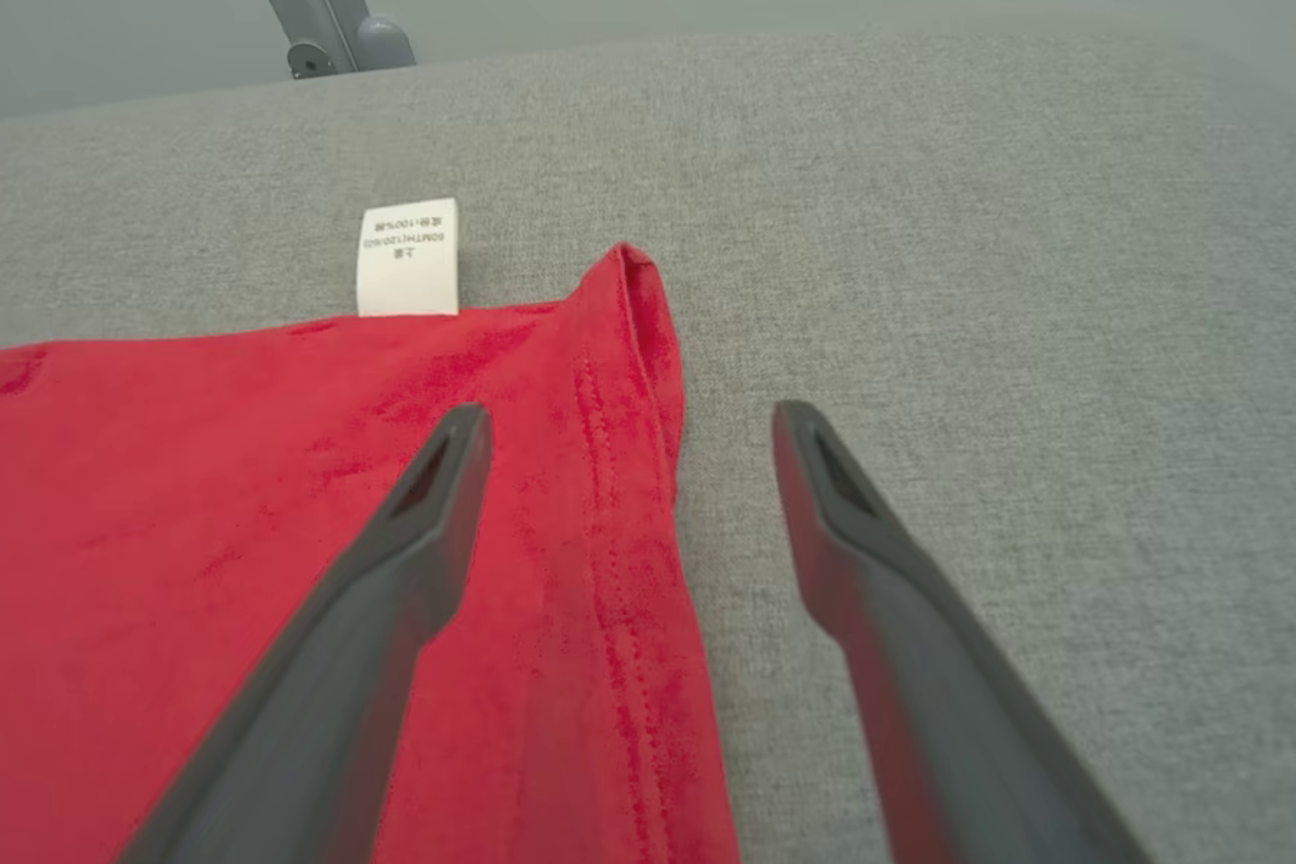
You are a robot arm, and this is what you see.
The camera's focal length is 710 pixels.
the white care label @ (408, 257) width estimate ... 2.6 centimeters
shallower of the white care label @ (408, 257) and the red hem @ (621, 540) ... the red hem
